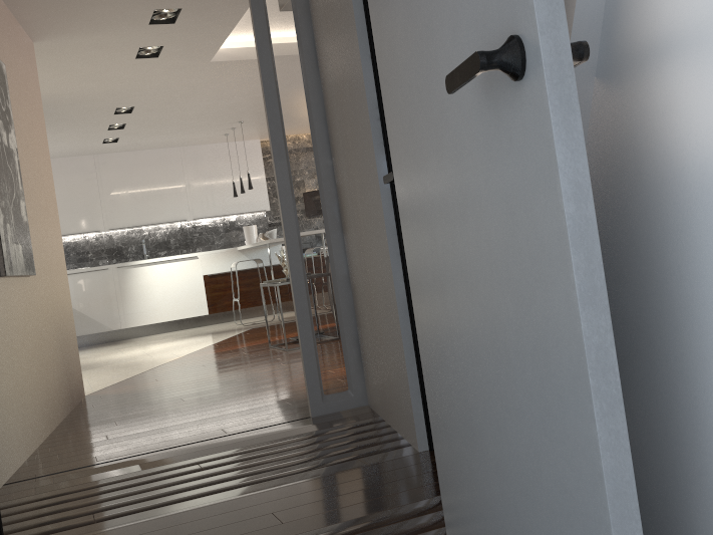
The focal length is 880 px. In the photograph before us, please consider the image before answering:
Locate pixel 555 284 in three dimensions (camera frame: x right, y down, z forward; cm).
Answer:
(26, 2, 114)

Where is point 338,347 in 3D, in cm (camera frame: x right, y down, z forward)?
(-8, 38, 421)

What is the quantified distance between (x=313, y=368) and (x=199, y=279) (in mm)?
8151

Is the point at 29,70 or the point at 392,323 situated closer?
the point at 392,323

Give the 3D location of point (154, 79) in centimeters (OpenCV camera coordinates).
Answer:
(-180, -168, 796)

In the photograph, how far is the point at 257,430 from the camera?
4.04 meters

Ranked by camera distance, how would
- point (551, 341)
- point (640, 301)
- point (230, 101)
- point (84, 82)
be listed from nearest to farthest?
1. point (551, 341)
2. point (640, 301)
3. point (84, 82)
4. point (230, 101)

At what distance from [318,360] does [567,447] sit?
303cm

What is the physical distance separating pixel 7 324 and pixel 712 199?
12.4ft

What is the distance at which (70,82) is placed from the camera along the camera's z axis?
765 cm

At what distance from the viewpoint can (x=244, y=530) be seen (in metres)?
2.56

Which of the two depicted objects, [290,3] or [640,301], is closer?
[640,301]

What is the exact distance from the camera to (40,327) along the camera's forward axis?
5025mm

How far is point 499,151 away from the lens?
4.16 feet

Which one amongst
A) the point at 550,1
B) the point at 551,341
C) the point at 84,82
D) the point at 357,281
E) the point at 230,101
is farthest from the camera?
the point at 230,101

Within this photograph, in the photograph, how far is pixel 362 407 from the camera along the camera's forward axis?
4.21m

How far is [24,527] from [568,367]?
7.89 feet

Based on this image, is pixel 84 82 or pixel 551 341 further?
pixel 84 82

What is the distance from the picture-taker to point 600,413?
108cm

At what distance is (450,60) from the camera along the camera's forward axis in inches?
56.6

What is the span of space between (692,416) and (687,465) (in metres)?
0.08

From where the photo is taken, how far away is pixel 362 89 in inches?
125

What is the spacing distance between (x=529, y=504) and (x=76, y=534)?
73.6 inches
